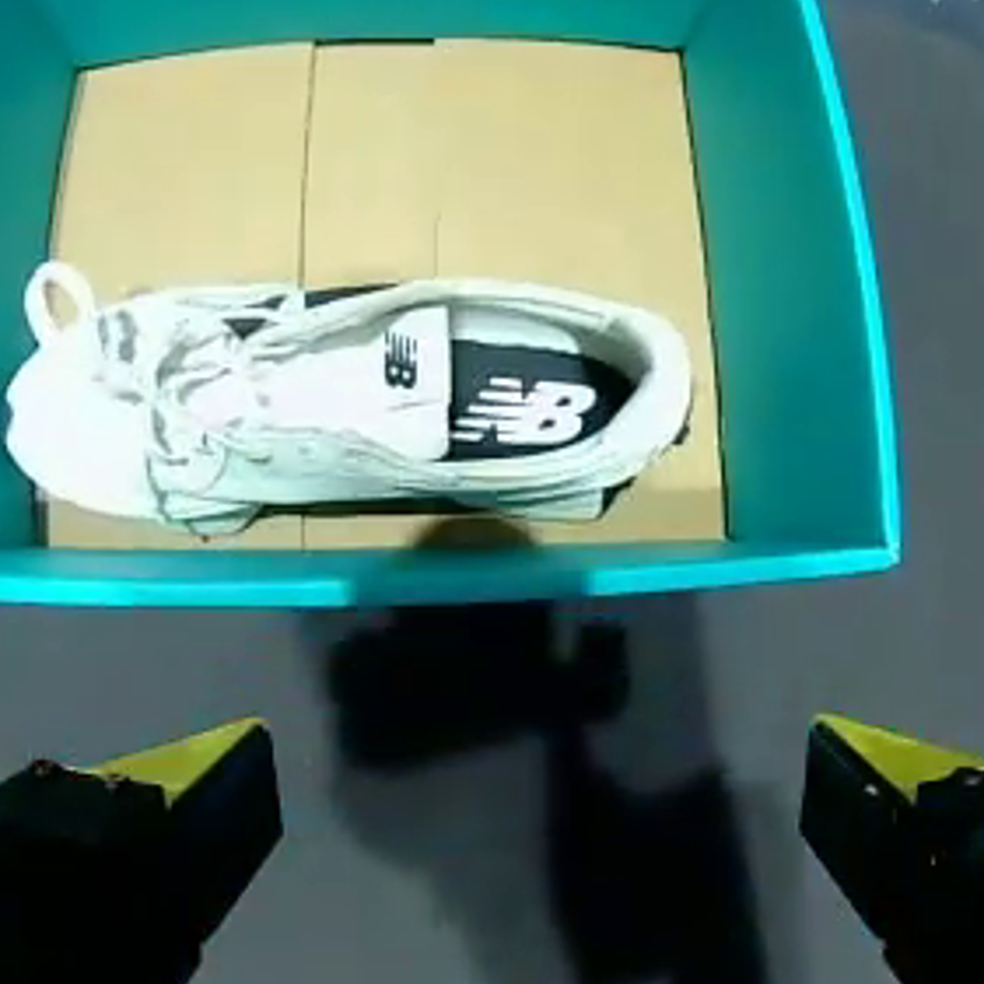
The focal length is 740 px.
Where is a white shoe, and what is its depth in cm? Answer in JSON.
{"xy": [194, 411], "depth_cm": 23.4}
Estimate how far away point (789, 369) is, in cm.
30.0
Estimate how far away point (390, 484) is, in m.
0.24
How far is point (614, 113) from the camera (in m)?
0.38
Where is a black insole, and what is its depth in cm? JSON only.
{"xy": [520, 397], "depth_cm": 29.6}
